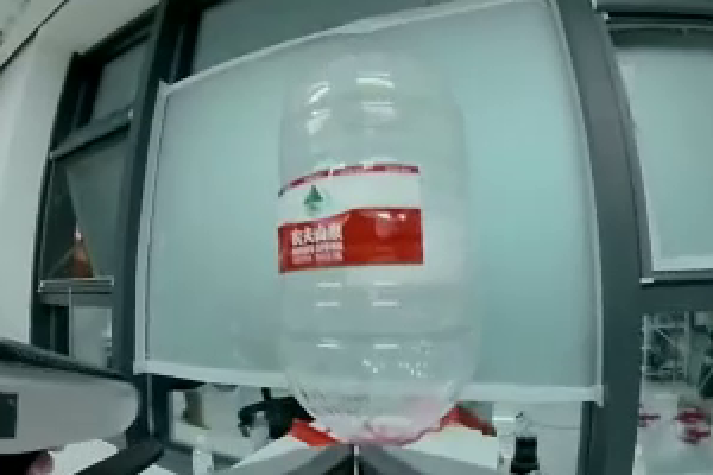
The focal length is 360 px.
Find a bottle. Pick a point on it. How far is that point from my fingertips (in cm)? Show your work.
Where the fingertips would meet: at (342, 431), depth: about 10.7 cm
Bottle: at (376, 290), depth: about 33.3 cm
Forward = object depth - fingertip depth = 33.3 - 10.7 = 22.6 cm
Right of the fingertips: about 1.8 cm
Down from the fingertips: about -2.7 cm
Total distance = sqrt(forward^2 + right^2 + down^2) = sqrt(22.6^2 + 1.8^2 + (-2.7)^2) = 22.8 cm
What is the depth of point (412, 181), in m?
0.342
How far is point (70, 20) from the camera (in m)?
1.414
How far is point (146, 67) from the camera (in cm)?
132.3
